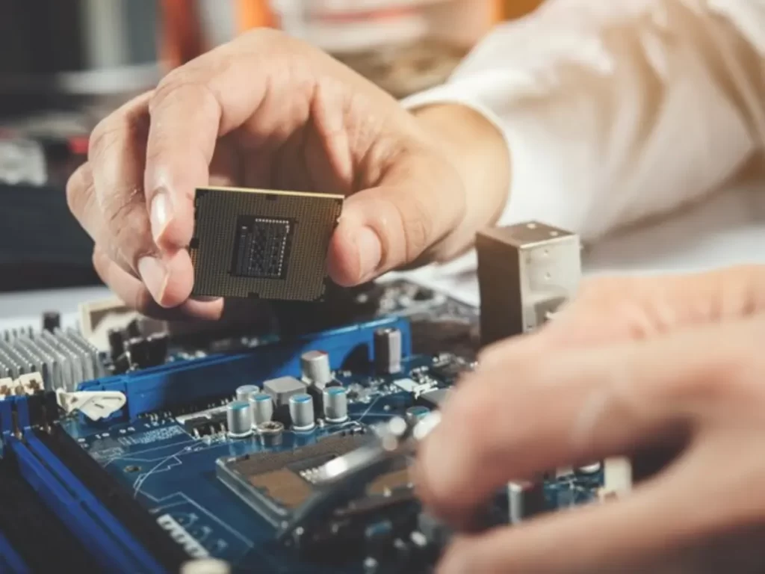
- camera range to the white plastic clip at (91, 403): 40.0 cm
